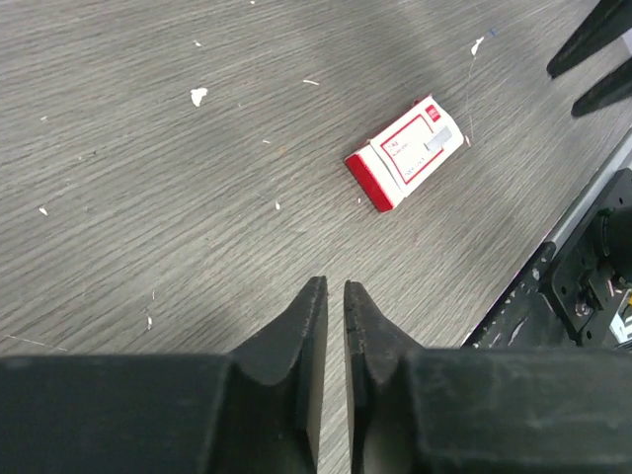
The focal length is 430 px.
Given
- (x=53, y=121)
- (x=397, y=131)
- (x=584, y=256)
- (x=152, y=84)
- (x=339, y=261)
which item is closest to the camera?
(x=53, y=121)

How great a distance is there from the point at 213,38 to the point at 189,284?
0.402 feet

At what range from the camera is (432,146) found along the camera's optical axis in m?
0.250

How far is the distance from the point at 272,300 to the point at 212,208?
4.9 centimetres

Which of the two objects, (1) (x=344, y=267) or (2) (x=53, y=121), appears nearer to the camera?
(2) (x=53, y=121)

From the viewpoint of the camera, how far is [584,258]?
0.317 m

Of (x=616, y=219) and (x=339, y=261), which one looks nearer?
(x=339, y=261)

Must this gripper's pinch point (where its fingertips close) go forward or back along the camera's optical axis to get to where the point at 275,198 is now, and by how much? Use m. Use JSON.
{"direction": "forward", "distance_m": 0.061}

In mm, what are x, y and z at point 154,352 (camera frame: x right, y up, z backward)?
(-65, -46, -175)

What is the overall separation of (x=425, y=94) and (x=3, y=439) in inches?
11.42

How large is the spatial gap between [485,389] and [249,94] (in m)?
0.208

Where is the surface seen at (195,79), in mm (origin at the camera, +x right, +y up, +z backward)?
(-56, 74, -203)

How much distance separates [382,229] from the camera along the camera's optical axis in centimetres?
23.9

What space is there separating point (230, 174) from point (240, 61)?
6.2cm

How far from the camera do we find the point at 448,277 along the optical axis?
25.6 cm

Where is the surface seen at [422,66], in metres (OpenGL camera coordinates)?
(0.073, 0.116, -0.287)

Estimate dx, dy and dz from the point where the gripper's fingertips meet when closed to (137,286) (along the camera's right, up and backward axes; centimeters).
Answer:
(-7.7, -0.1, -2.3)

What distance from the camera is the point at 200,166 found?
0.196 m

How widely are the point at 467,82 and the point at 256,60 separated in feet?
0.554

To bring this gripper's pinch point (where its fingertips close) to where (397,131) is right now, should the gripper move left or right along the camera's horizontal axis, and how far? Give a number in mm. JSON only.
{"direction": "right", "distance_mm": 40}

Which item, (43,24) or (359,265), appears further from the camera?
(359,265)

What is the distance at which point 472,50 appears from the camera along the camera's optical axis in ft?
1.052

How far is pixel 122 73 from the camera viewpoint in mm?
188

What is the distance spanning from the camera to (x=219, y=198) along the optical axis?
0.645 ft

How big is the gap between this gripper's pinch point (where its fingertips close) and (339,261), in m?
0.072

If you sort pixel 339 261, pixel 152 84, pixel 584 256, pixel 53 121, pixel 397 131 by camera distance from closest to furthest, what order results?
pixel 53 121 < pixel 152 84 < pixel 339 261 < pixel 397 131 < pixel 584 256

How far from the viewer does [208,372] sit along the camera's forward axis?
0.034 m
